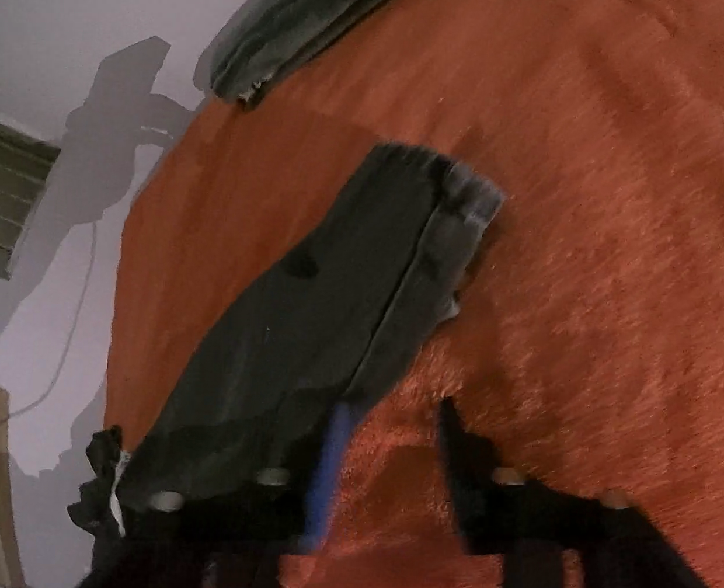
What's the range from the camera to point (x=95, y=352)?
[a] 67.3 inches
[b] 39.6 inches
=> b
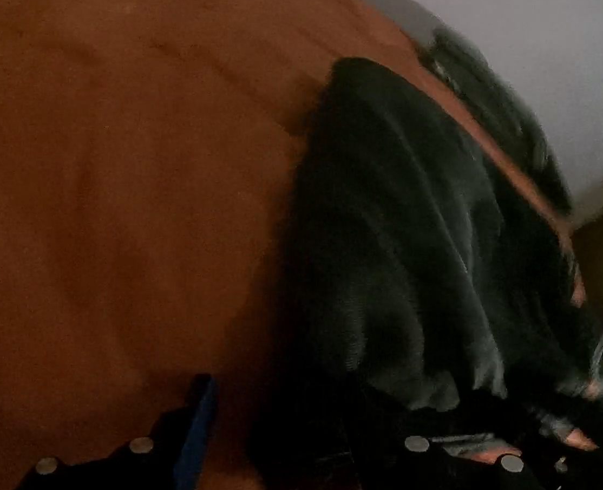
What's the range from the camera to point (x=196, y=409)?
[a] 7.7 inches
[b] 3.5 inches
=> b
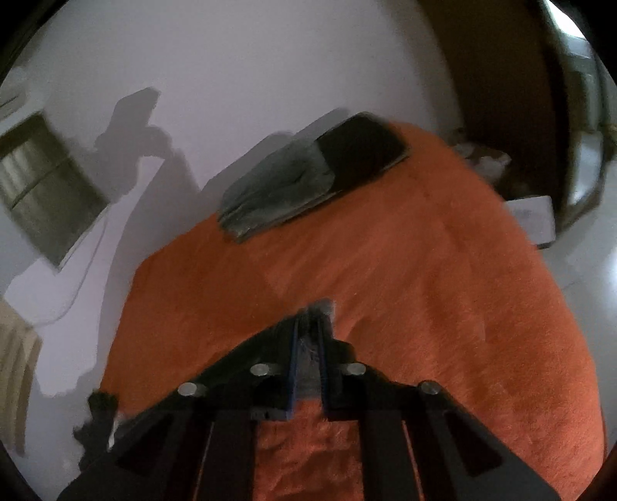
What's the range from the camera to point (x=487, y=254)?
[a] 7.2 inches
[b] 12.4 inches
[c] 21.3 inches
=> b
